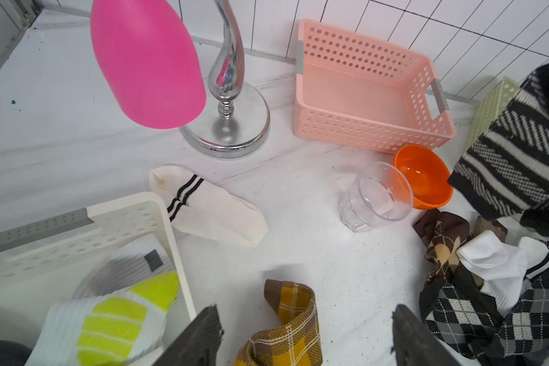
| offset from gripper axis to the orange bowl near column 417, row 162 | Right by 0.220 m, down by 0.085 m. |
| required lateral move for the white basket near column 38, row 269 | Left. |
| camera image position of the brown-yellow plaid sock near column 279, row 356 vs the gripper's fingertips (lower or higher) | Lower. |
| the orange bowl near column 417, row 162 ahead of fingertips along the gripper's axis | 0.341 m. |
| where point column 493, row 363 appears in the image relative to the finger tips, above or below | Below. |
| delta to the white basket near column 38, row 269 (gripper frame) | Left by 0.266 m, down by 0.102 m, forward by 0.120 m. |
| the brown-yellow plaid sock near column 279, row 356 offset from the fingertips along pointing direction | 0.077 m. |
